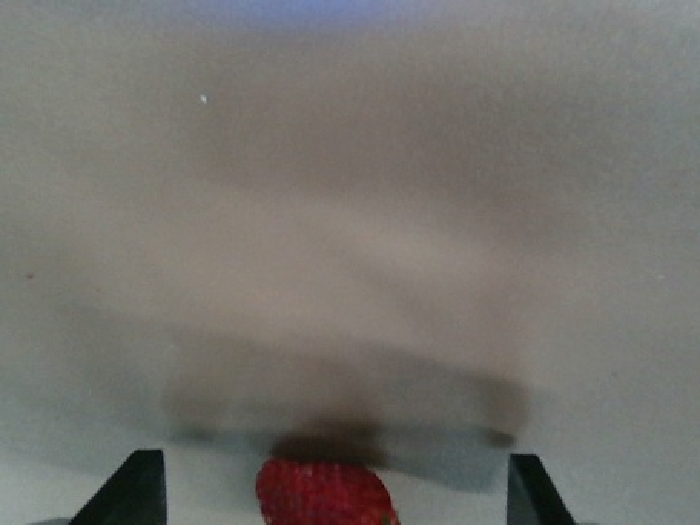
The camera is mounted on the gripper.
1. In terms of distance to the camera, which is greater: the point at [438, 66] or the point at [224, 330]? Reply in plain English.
As for the point at [438, 66] and the point at [224, 330], the farther away is the point at [224, 330].
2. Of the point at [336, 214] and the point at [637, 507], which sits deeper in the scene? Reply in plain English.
From the camera's viewpoint, the farther of the point at [336, 214] and the point at [637, 507] is the point at [637, 507].
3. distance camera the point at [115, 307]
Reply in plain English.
The depth of the point at [115, 307] is 13.6 centimetres.
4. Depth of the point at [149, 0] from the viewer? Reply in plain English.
From where the picture was taken, the point at [149, 0] is about 10.5 centimetres away.
